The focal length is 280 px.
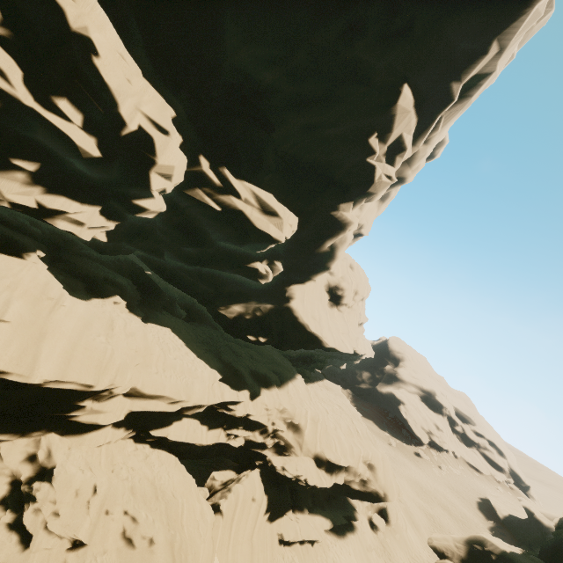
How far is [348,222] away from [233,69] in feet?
38.6

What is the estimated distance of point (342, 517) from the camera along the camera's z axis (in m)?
24.3

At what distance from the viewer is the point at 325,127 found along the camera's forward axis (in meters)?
16.9

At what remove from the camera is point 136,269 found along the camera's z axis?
21859 mm

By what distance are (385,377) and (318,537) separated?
6057 cm

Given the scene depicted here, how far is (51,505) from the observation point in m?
9.03

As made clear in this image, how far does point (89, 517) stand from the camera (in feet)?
30.7

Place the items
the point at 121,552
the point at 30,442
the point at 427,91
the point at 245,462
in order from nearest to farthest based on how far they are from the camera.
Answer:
the point at 121,552 < the point at 30,442 < the point at 427,91 < the point at 245,462

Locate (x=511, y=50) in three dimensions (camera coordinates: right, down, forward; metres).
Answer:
(14.76, -14.82, 18.06)

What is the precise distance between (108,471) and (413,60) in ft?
82.6

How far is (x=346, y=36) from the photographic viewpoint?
551 inches

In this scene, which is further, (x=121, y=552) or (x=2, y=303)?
(x=121, y=552)

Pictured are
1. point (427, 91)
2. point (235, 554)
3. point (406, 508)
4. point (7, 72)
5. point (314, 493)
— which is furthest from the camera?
point (406, 508)

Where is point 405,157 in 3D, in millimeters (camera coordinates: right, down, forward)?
(9099, -9035, 20578)

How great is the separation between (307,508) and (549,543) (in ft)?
57.5

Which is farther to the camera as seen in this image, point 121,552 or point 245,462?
point 245,462

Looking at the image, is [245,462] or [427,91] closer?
[427,91]

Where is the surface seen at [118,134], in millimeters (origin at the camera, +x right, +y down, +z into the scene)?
(-5421, -4895, 9352)

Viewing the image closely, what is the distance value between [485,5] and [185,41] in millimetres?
15397

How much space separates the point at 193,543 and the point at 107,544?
3748 millimetres

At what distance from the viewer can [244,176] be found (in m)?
16.0

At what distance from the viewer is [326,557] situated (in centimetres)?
2003

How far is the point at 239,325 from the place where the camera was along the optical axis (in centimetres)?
2070
